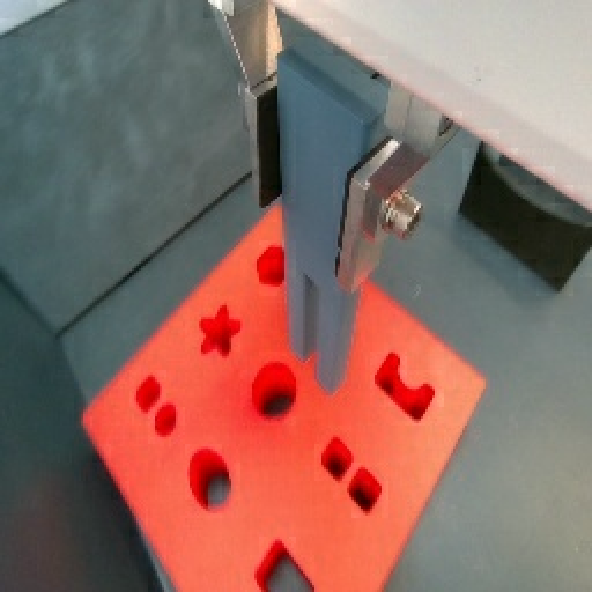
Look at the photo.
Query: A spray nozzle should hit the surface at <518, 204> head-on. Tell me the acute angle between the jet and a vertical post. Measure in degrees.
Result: about 90°
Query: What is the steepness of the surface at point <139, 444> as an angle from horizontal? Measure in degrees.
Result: about 0°
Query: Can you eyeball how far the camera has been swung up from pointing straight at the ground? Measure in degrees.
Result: about 35°
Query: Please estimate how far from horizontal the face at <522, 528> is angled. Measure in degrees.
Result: about 0°
